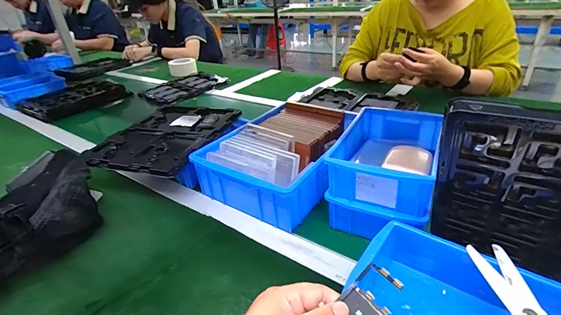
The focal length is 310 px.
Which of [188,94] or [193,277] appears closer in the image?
[193,277]

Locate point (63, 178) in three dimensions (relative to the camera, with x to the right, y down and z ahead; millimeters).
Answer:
(-327, 31, 463)

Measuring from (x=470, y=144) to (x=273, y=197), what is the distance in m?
0.248

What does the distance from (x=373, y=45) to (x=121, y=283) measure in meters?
1.033

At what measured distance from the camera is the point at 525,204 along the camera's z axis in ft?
0.958

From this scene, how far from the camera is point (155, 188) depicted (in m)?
0.598

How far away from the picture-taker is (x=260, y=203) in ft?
1.512

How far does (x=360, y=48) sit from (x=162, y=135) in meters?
0.791

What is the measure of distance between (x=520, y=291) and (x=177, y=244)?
0.401 meters

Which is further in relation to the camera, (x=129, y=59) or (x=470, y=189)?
(x=129, y=59)

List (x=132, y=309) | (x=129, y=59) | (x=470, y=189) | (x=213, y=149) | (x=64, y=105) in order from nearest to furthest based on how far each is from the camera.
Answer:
1. (x=470, y=189)
2. (x=132, y=309)
3. (x=213, y=149)
4. (x=64, y=105)
5. (x=129, y=59)

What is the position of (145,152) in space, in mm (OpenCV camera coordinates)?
(-253, -8, 575)

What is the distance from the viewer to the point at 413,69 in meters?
0.807

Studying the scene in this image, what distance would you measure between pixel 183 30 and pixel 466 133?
76.56 inches

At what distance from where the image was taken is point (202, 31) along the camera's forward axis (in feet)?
6.420

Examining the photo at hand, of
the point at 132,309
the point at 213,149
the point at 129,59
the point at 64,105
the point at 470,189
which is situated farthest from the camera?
the point at 129,59

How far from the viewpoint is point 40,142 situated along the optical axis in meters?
0.878

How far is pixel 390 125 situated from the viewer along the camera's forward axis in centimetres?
52.7

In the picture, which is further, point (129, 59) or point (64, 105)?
point (129, 59)

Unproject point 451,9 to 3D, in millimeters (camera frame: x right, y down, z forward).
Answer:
(532, -460, 966)

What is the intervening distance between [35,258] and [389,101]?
76.6 cm

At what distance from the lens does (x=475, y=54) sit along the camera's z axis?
0.917 meters

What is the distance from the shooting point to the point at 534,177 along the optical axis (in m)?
0.265
